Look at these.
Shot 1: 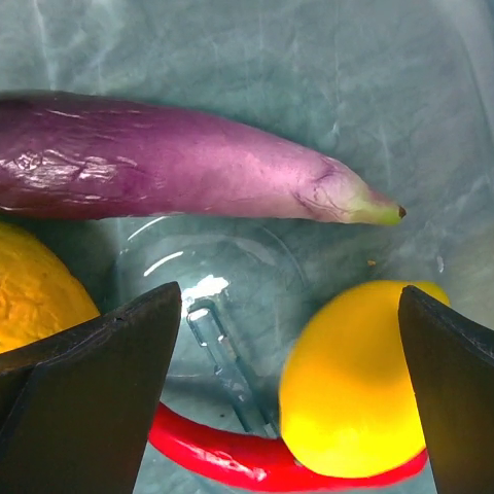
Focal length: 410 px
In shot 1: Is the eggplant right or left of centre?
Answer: left
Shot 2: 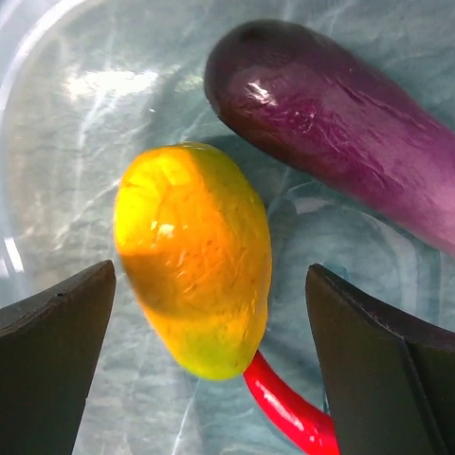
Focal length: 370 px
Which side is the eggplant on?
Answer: right
